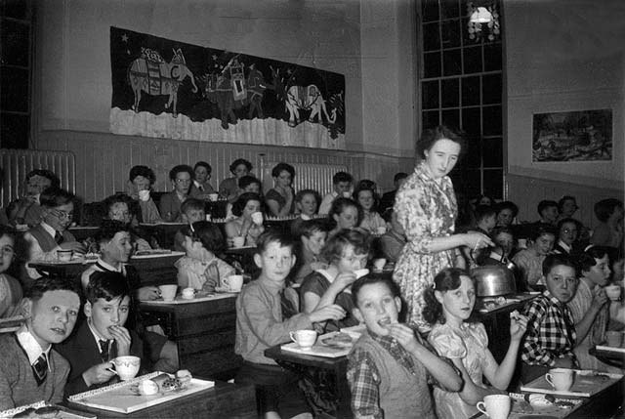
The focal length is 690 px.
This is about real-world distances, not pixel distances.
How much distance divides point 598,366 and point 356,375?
222 centimetres

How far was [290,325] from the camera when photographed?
3225mm

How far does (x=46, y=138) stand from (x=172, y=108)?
1749 mm

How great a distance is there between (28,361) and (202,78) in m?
7.52

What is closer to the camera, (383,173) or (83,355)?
(83,355)

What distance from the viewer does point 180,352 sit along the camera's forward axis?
4141 millimetres

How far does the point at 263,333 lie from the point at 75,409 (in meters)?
1.19

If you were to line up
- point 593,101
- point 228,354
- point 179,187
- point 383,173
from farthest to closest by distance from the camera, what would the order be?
point 383,173
point 593,101
point 179,187
point 228,354

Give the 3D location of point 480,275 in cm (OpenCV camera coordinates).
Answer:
(101, 40, 412)

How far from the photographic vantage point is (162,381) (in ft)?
7.89

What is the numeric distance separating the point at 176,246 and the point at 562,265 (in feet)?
11.6

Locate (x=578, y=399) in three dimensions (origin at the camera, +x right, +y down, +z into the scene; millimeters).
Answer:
(986, 705, 2543)

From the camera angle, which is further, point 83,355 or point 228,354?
point 228,354

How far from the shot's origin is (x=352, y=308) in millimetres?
4027

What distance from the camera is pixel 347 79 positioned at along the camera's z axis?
40.9 ft

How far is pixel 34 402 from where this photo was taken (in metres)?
2.44

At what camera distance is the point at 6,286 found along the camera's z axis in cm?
417

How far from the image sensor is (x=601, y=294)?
423cm

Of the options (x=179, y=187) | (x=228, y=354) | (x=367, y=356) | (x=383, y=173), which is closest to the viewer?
(x=367, y=356)

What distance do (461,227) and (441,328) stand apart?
551cm

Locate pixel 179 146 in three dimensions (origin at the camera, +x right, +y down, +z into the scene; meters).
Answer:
(-1.82, -0.87, 9.38)

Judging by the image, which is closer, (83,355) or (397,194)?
(83,355)

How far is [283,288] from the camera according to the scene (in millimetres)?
3990
